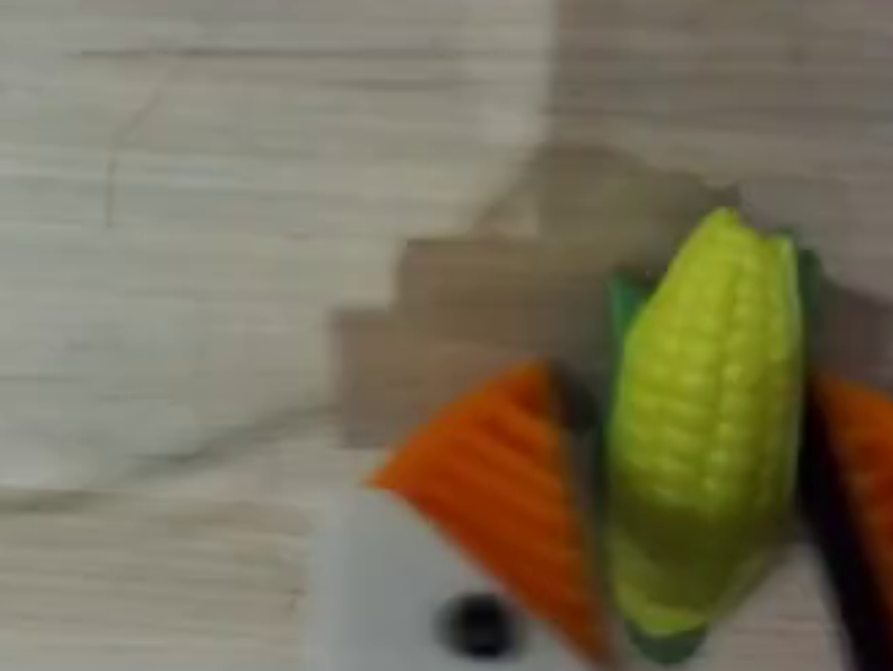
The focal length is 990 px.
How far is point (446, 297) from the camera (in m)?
0.182
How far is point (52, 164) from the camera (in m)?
0.170
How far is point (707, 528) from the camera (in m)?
0.183
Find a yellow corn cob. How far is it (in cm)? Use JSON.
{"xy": [709, 376], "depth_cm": 17.7}
